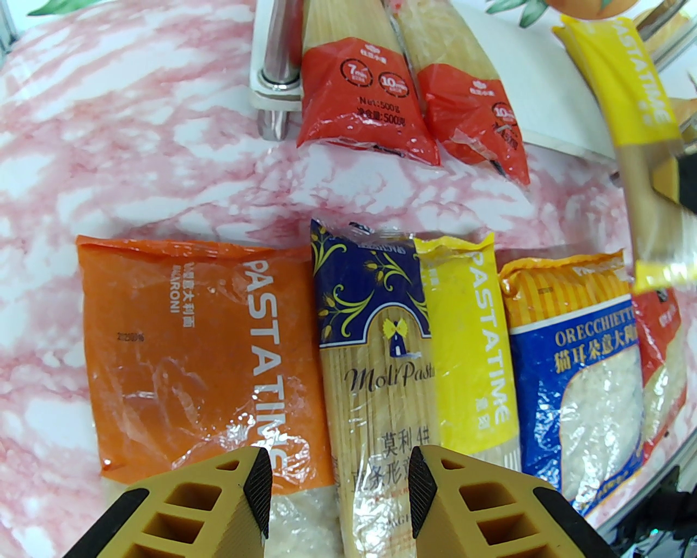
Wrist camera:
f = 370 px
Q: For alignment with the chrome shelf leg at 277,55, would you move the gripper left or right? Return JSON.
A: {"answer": "left"}
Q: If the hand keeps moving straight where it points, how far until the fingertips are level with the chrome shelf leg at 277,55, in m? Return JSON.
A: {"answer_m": 0.158}
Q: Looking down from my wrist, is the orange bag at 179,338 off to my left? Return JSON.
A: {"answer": true}
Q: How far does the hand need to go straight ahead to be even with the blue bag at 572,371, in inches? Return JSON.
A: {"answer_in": 4.5}
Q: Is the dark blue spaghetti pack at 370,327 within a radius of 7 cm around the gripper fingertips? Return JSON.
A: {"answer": false}
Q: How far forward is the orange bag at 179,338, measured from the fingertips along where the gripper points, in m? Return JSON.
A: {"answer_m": 0.085}
